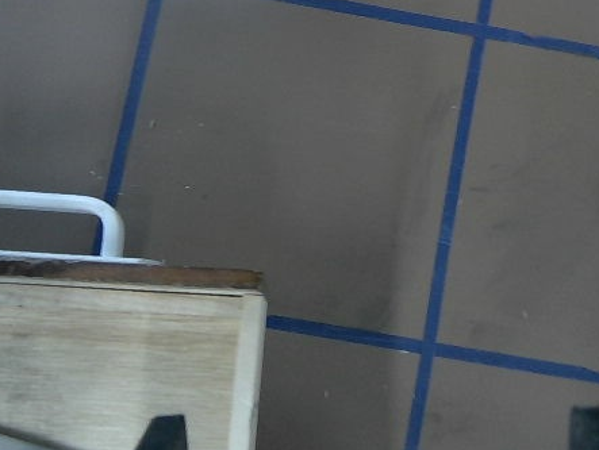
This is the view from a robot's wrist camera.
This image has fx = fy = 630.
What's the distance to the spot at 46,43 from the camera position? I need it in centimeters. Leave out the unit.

46.3

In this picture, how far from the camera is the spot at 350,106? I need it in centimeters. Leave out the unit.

45.9

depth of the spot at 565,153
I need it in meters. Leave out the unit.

0.457

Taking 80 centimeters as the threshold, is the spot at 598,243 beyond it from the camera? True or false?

false

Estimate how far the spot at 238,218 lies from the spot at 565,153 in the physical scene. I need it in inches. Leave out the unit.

9.7

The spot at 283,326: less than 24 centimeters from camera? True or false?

false

